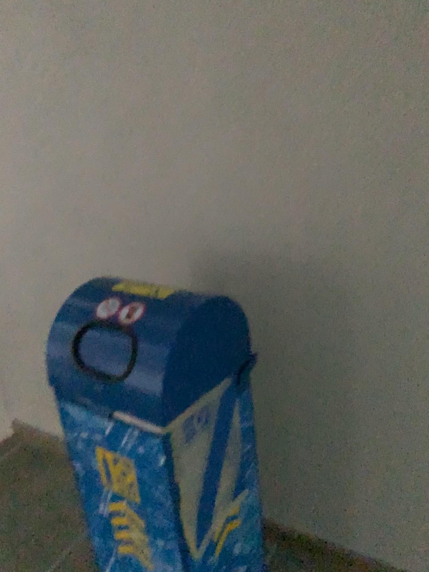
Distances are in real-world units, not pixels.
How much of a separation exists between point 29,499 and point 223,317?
1.45 metres

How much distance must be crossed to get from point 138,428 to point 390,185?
0.81 meters

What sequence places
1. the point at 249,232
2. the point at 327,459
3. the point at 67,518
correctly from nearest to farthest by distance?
1. the point at 249,232
2. the point at 327,459
3. the point at 67,518

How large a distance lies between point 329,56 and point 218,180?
0.44 meters

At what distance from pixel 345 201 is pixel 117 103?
753mm

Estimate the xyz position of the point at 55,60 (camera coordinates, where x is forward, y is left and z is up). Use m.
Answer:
(1.59, 0.50, 0.71)

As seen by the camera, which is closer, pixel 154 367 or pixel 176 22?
pixel 154 367

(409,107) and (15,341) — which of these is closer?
(409,107)

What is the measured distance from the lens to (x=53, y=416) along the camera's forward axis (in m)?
2.37

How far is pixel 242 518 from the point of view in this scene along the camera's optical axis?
4.82 ft

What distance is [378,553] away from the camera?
5.41 feet

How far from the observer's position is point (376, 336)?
1373mm

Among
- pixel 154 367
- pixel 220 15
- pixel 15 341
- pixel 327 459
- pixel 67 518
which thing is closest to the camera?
pixel 154 367

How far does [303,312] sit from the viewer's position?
4.82ft

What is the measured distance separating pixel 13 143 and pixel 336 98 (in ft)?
3.96

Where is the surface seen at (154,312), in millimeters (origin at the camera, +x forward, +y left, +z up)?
(1131, 133, -60)

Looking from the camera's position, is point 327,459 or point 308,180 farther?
point 327,459

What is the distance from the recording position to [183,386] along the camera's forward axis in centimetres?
112

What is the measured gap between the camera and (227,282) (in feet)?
5.14

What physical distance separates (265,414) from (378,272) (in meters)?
0.62

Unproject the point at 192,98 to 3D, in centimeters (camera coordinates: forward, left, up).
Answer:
(139, 6, 52)

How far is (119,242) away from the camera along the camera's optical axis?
175 centimetres

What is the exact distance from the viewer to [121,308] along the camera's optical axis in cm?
119
